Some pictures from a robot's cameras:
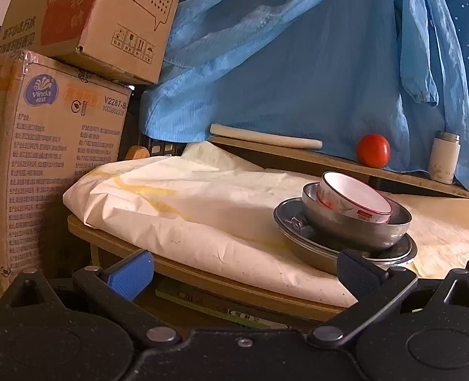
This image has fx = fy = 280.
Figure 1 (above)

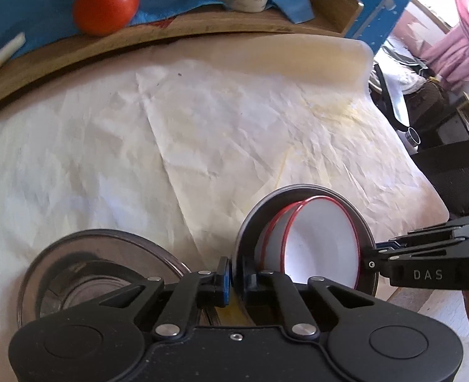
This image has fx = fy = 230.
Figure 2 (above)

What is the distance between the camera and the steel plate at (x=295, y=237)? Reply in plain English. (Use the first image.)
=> It's roughly 0.249 m from the lens.
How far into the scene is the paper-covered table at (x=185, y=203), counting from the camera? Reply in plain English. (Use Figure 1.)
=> Roughly 0.340 m.
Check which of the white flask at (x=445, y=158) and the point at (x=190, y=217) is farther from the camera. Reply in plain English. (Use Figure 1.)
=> Probably the white flask at (x=445, y=158).
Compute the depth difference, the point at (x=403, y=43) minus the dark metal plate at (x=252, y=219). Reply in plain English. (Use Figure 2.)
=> My estimate is 1.393 m.
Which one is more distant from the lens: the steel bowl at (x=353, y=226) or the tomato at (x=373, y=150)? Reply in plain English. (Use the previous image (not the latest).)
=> The tomato, by depth.
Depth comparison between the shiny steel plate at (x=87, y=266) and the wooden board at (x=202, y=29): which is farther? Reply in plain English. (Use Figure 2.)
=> It's the wooden board.
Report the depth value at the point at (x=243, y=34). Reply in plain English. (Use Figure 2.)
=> Depth: 0.251 m.
